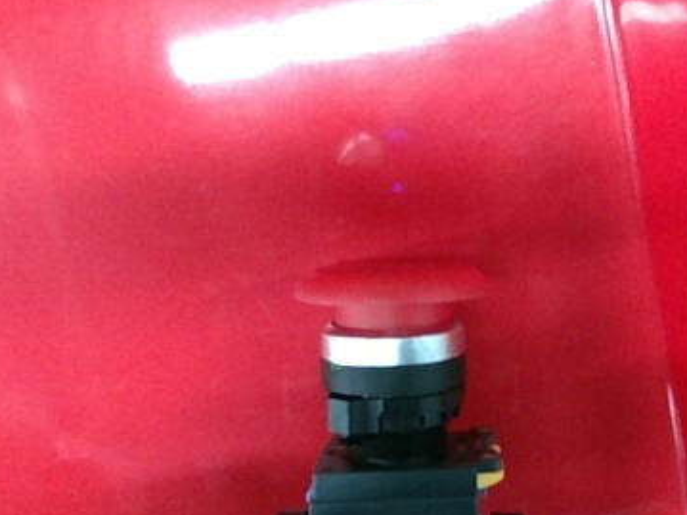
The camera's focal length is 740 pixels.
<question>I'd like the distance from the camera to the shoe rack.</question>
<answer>Not in frame.</answer>
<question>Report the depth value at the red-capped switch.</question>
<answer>5.4 in.</answer>
